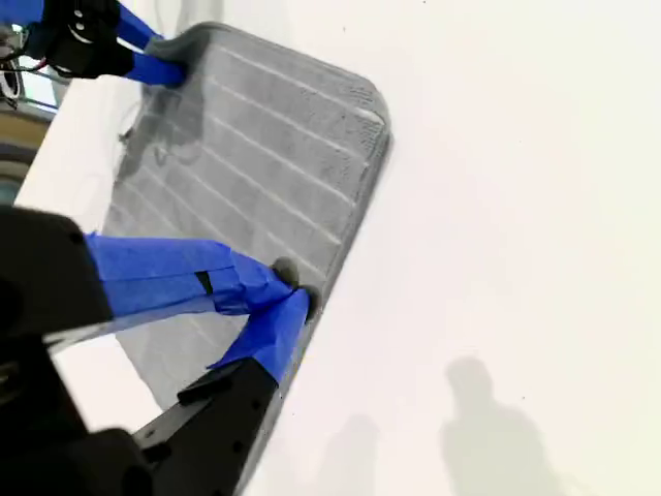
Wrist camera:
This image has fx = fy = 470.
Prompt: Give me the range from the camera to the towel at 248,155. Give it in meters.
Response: Looks like 0.355 m.

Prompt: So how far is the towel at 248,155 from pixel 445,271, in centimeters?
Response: About 18.6 cm.

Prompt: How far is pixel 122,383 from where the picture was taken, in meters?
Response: 0.454 m from the camera.

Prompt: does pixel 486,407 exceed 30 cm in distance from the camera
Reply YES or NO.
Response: NO

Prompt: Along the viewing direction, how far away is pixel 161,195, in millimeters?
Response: I'd say 433 mm.

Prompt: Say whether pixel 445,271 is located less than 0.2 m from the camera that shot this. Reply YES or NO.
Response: NO

